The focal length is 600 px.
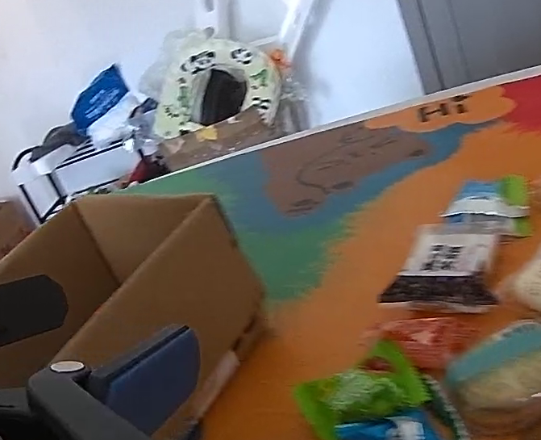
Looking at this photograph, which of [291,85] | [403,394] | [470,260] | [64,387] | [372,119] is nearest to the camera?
[64,387]

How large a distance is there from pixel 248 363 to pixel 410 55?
176.4 cm

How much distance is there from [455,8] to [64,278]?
1.752 meters

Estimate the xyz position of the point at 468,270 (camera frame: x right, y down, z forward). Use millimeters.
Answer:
(106, 28, 311)

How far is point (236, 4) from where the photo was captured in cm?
196.0

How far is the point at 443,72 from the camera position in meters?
1.952

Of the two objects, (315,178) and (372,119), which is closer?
(315,178)

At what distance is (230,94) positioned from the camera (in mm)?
1857

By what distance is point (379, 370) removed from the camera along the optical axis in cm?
29.4

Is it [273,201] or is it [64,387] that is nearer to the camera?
[64,387]

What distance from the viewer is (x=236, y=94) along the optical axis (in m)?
1.854

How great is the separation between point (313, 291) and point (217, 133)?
1.488 metres

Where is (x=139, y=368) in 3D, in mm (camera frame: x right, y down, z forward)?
(-26, 28, 112)

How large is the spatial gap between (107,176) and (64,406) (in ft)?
7.561

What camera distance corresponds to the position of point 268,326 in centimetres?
39.6

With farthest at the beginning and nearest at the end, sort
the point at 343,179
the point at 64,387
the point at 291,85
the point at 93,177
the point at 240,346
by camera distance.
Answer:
the point at 93,177 > the point at 291,85 > the point at 343,179 > the point at 240,346 > the point at 64,387

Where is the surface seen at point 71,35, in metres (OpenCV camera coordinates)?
(-0.777, -0.674, 2.136)

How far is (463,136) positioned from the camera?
51.8cm

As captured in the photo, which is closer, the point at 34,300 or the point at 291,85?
the point at 34,300

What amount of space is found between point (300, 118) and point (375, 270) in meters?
1.695

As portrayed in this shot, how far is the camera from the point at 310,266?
437 millimetres

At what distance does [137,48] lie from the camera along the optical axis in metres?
2.111

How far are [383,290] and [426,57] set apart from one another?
5.662 feet
